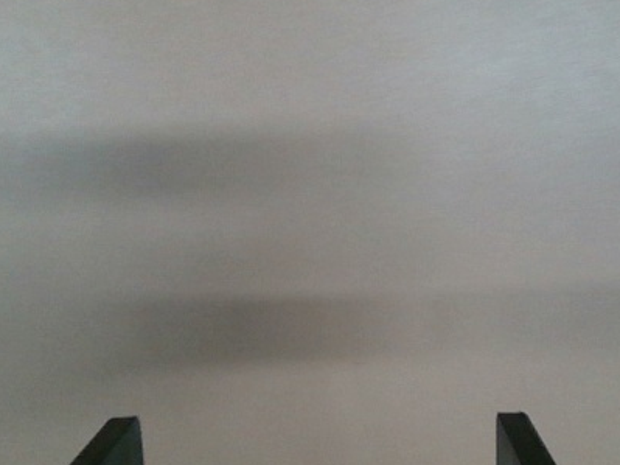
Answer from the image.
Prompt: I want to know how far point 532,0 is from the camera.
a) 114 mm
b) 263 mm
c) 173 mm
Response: b

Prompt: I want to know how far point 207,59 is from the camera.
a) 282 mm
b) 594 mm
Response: a

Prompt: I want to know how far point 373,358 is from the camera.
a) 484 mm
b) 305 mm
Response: b

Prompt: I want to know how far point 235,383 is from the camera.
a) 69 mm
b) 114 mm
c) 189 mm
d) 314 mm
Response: d

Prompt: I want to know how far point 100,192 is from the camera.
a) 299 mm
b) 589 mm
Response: a

